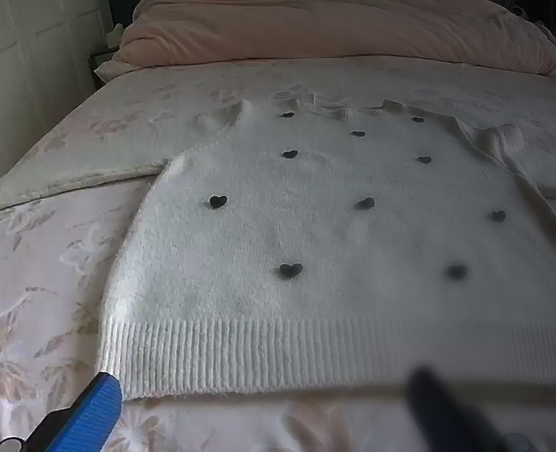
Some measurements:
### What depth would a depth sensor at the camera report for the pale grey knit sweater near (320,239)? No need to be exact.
I'd estimate 34 cm.

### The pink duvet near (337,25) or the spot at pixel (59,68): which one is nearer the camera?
Going with the pink duvet near (337,25).

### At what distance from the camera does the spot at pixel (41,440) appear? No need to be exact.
Somewhere near 6 cm.

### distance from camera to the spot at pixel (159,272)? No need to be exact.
About 31 cm from the camera.

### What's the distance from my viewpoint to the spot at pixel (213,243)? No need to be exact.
Around 34 cm.

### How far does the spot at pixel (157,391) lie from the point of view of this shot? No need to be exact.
It's roughly 22 cm from the lens.

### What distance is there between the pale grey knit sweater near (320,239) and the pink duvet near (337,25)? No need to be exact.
Roughly 86 cm in a straight line.

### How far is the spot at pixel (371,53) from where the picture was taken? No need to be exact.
The spot at pixel (371,53) sits about 97 cm away.

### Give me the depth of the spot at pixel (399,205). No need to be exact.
It's roughly 38 cm from the lens.

